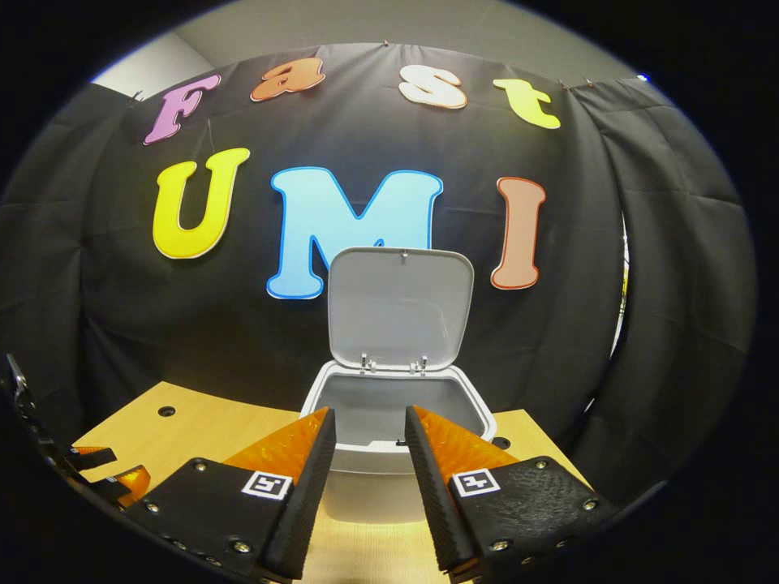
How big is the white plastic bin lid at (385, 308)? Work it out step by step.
Real size ≈ 18.9 cm
Endpoints: (327, 305), (468, 313)
Size in the image = √((468 − 327)² + (313 − 305)²) = 141 px
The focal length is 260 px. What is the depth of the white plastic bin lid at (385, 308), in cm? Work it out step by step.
Depth = focal length × real size ÷ size in the image = 260 × 18.9 ÷ 141 = 34.9 cm
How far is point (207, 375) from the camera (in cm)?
58.1
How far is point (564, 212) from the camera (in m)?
0.49
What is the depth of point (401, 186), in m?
0.47
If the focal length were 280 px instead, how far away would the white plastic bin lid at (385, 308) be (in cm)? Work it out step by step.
Depth = focal length × real size ÷ size in the image = 280 × 18.9 ÷ 141 = 37.5 cm
